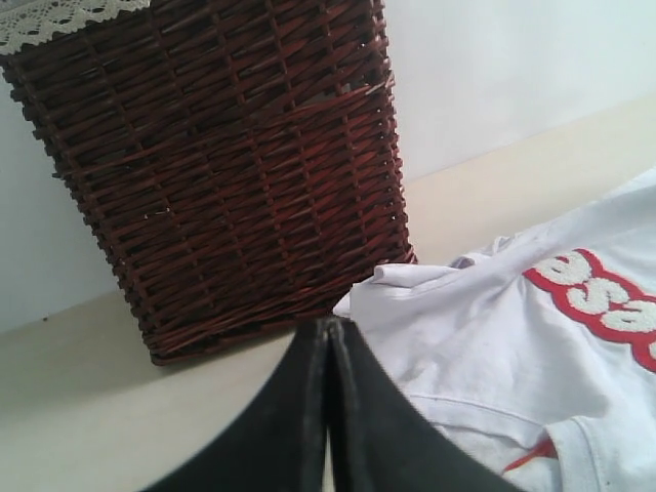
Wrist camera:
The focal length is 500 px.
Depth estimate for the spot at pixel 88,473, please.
Approximately 0.402 metres.
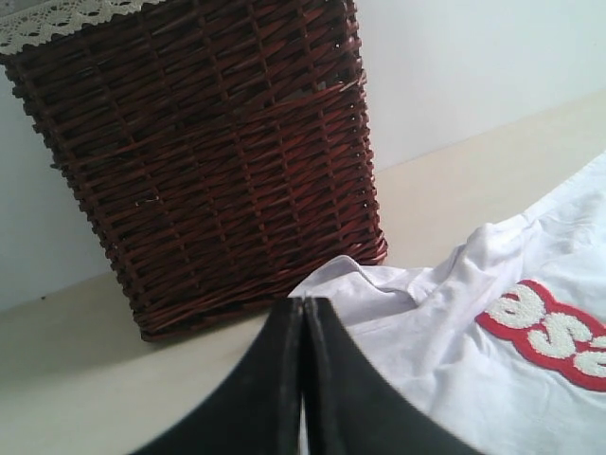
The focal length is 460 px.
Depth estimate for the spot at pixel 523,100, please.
Approximately 0.747 metres.
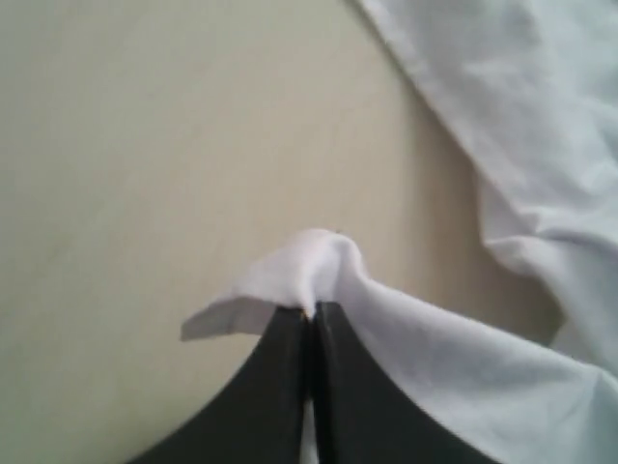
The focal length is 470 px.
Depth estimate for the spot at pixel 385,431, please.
Approximately 0.066 metres.
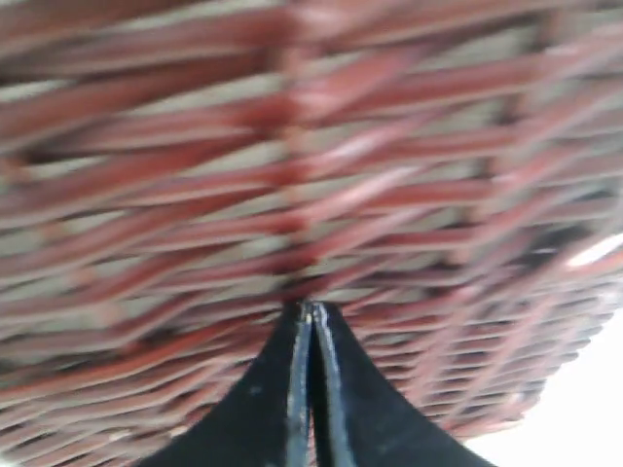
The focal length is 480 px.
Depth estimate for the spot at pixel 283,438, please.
Approximately 0.064 metres.
